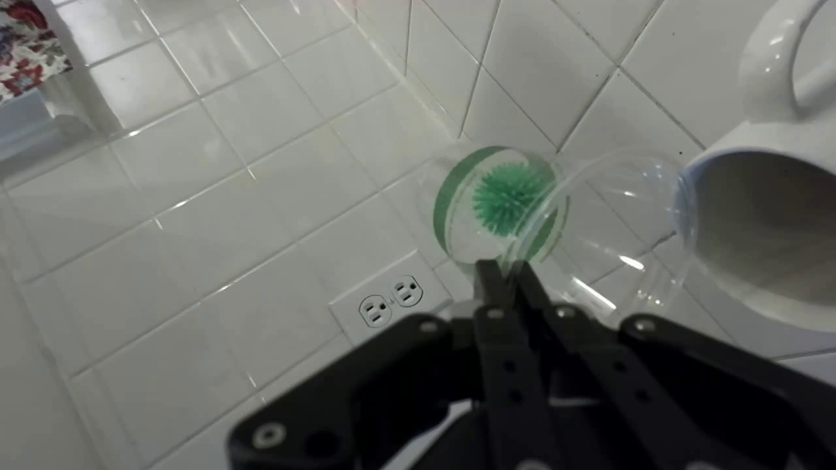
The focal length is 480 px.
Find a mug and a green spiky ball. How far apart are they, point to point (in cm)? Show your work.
Mug: at (761, 175), depth: about 22.9 cm
Green spiky ball: at (509, 191), depth: about 19.2 cm
Offset in the image plane: about 12.8 cm
Depth offset = 22.9 - 19.2 = 3.7 cm
Total distance = sqrt(offset in the image plane^2 + depth offset^2) = sqrt(12.8^2 + 3.7^2) = 13.3 cm
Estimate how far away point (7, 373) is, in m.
0.461
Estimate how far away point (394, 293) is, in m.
0.515
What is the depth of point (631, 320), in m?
0.122
